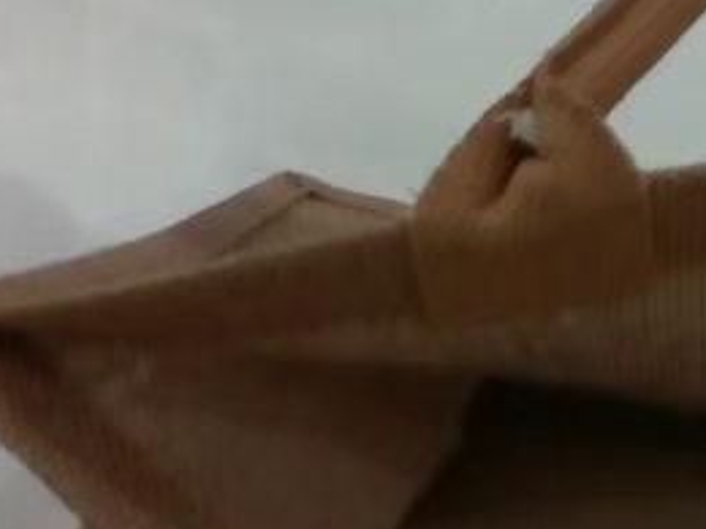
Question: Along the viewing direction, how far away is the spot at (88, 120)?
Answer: 576 mm

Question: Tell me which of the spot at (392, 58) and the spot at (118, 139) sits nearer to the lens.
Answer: The spot at (118, 139)

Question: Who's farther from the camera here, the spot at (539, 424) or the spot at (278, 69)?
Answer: The spot at (278, 69)

